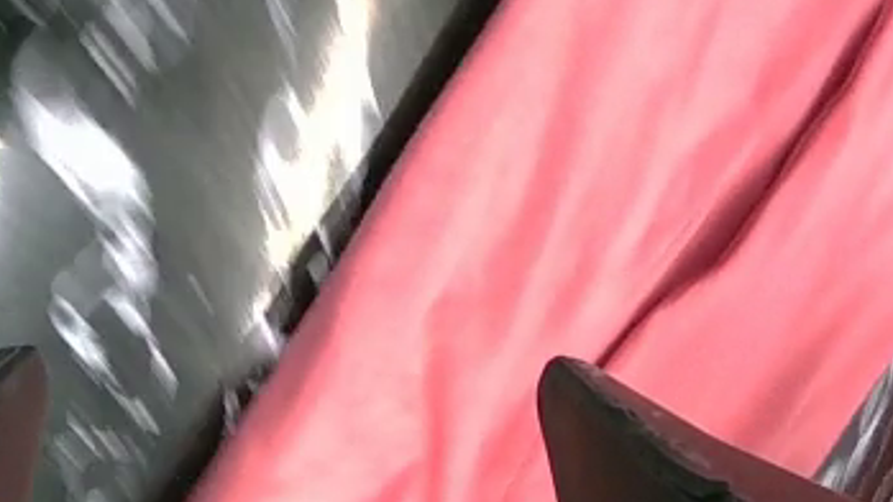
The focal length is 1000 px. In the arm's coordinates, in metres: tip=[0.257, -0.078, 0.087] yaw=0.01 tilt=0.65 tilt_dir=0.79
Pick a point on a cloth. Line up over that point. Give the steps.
Cloth: pixel (807, 14)
Where the gripper would land: (121, 197)
Error right in the image: about 0.192 m
Error up in the image: about 0.025 m
Image right, in the arm's axes = (cos(yaw), sin(yaw)) = (cos(0.01), sin(0.01)) = (1.000, 0.010)
Image up, in the arm's axes = (-sin(yaw), cos(yaw)) = (-0.010, 1.000)
Move = error right * image right + error up * image up = 0.192 * (1.000, 0.010) + 0.025 * (-0.010, 1.000) = (0.192, 0.027) m
Target = tip + move = (0.257, -0.078) + (0.192, 0.027) = (0.449, -0.051) m
Distance to move = sqrt(0.192^2 + 0.027^2) = 0.194 m
Lined up to begin with (within 0.02 m)? 0.194 >= 0.02, so no
